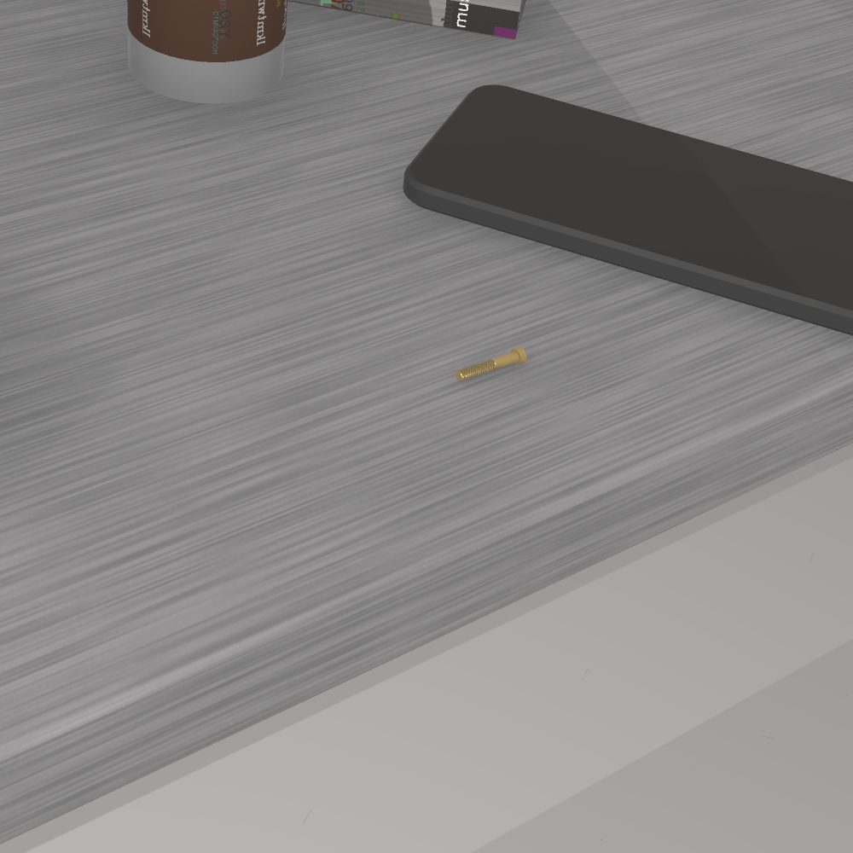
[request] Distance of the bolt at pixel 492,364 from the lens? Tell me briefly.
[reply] I'd estimate 17.8in.
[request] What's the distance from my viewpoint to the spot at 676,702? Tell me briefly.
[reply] Approximately 62.4in.
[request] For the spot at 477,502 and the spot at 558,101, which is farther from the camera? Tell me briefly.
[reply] the spot at 558,101
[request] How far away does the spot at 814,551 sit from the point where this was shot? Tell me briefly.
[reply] I'd estimate 69.7in.
